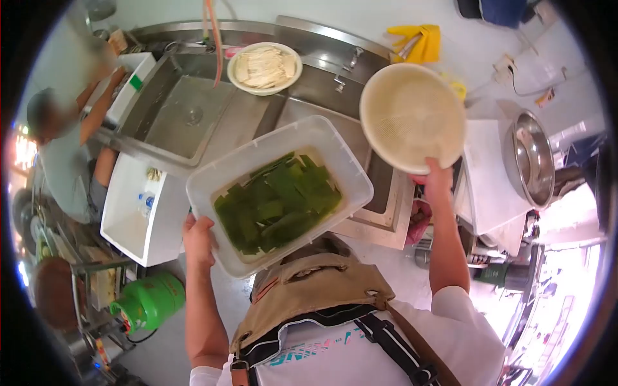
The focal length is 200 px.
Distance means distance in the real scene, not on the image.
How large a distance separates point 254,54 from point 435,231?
75.2cm

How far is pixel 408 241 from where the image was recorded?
1197 millimetres

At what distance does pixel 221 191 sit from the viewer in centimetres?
49.6

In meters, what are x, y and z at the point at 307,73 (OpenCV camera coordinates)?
(-0.012, -0.521, 0.797)

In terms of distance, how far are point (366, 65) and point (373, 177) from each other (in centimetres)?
47.9

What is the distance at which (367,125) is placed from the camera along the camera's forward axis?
1.500 feet

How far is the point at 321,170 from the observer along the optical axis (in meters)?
0.589

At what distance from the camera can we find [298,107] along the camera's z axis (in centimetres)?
97.4

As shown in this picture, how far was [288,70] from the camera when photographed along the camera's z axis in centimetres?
57.4

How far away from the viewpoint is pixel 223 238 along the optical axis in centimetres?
43.3

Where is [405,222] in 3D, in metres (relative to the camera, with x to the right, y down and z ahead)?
(0.331, 0.122, 0.627)

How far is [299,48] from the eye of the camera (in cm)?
67.4

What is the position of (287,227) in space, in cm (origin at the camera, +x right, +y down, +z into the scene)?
(-6.0, 10.6, 51.9)

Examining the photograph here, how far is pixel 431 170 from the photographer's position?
1.218 feet
